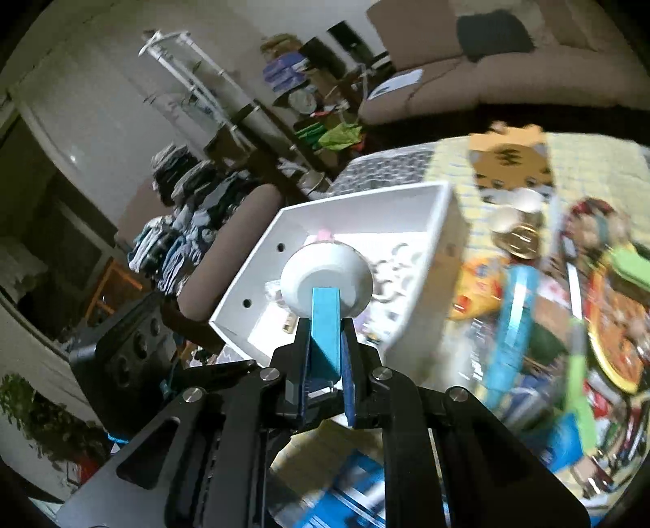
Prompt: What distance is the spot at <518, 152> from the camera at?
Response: 0.242 metres.

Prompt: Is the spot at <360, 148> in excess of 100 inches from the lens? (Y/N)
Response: N.

